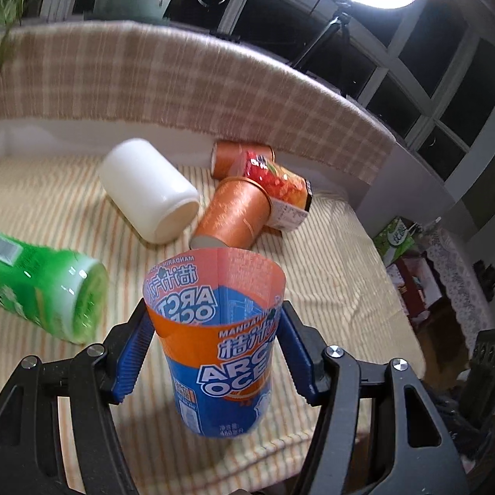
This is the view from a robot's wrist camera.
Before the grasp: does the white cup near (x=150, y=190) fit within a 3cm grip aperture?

No.

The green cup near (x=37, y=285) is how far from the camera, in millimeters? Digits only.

121

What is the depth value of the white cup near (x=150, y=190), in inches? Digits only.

8.0

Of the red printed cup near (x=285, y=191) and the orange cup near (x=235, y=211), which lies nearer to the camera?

orange cup

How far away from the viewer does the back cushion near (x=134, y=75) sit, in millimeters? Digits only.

229

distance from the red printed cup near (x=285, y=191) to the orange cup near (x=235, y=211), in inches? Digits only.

3.1

